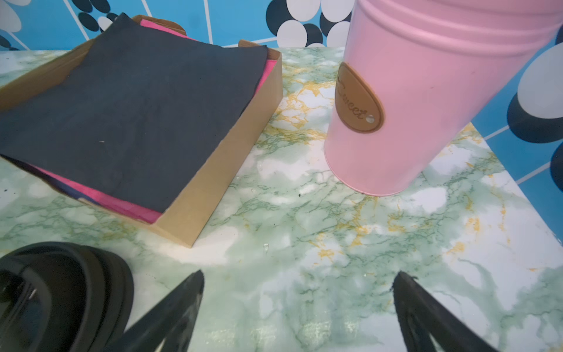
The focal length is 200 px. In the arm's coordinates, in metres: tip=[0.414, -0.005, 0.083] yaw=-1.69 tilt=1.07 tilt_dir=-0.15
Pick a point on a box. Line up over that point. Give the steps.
Box: at (180, 224)
Spot straight below the gripper: (290, 294)
Gap right in the image ≈ -0.081 m
Gap up in the image ≈ 0.040 m
Image right, in the arm's axes = (cos(yaw), sin(yaw)) = (cos(-1.69), sin(-1.69)) = (-0.119, -0.993)
Image up, in the arm's axes = (-sin(yaw), cos(yaw)) = (0.993, -0.119)
Move = gap right * image right + gap up * image up = -0.081 * (-0.119, -0.993) + 0.040 * (0.993, -0.119) = (0.049, 0.076) m
Target = tip + move = (0.414, -0.005) + (0.049, 0.076) = (0.463, 0.071) m
Distance to move = sqrt(0.049^2 + 0.076^2) = 0.090 m
Lined up to begin with (within 0.02 m)? 0.090 >= 0.02, so no
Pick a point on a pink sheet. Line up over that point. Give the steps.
Pink sheet: at (118, 206)
Spot straight below the gripper: (290, 294)
Gap right in the image ≈ -0.121 m
Gap up in the image ≈ 0.047 m
Image right, in the arm's axes = (cos(yaw), sin(yaw)) = (cos(-1.69), sin(-1.69)) = (-0.119, -0.993)
Image up, in the arm's axes = (-sin(yaw), cos(yaw)) = (0.993, -0.119)
Move = gap right * image right + gap up * image up = -0.121 * (-0.119, -0.993) + 0.047 * (0.993, -0.119) = (0.061, 0.115) m
Target = tip + move = (0.414, -0.005) + (0.061, 0.115) = (0.475, 0.110) m
Distance to move = sqrt(0.061^2 + 0.115^2) = 0.130 m
Lined up to begin with (within 0.02 m)? 0.130 >= 0.02, so no
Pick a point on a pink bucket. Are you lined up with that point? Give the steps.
Pink bucket: at (435, 55)
Spot straight below the gripper: (290, 294)
Gap right in the image ≈ 0.063 m
Gap up in the image ≈ 0.083 m
Image right, in the arm's axes = (cos(yaw), sin(yaw)) = (cos(-1.69), sin(-1.69)) = (-0.119, -0.993)
Image up, in the arm's axes = (-sin(yaw), cos(yaw)) = (0.993, -0.119)
Move = gap right * image right + gap up * image up = 0.063 * (-0.119, -0.993) + 0.083 * (0.993, -0.119) = (0.075, -0.072) m
Target = tip + move = (0.414, -0.005) + (0.075, -0.072) = (0.489, -0.077) m
Distance to move = sqrt(0.075^2 + (-0.072)^2) = 0.104 m
Lined up (within 0.02 m)? 0.104 >= 0.02, so no
